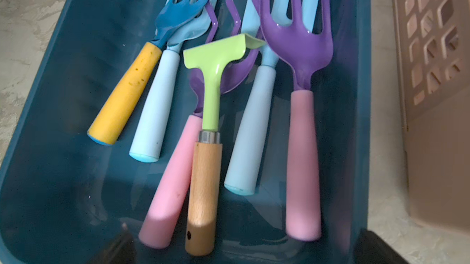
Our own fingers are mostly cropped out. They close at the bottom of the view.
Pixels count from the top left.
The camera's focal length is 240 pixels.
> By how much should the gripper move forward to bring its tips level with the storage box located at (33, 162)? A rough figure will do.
9 cm.
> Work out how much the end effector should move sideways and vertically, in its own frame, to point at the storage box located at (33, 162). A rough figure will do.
Left 17 cm; down 3 cm.
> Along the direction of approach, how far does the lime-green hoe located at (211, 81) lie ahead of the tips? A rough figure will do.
12 cm.
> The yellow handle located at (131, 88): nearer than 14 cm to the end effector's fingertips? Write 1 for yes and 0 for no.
0
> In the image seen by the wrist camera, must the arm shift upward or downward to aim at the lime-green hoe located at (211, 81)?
Up.
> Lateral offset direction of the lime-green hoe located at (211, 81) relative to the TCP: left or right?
Left.
